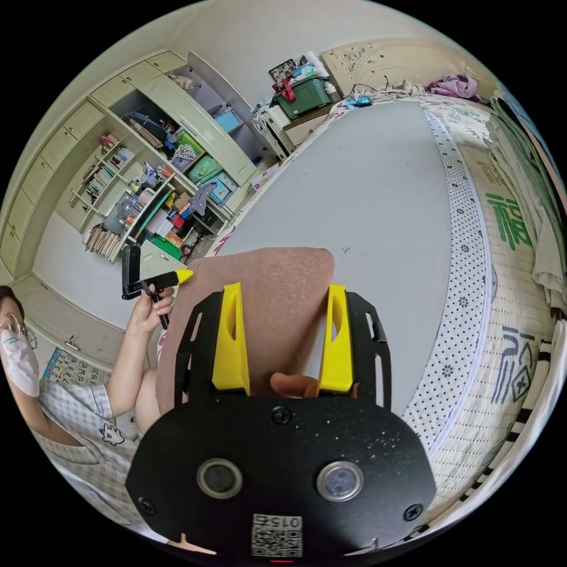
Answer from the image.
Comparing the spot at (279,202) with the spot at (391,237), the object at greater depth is the spot at (279,202).
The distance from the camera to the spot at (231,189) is 88.1 inches.
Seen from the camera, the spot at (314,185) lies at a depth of 14.9 inches.
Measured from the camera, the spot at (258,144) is 87.1 inches away.
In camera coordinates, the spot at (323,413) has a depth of 1.7 inches.
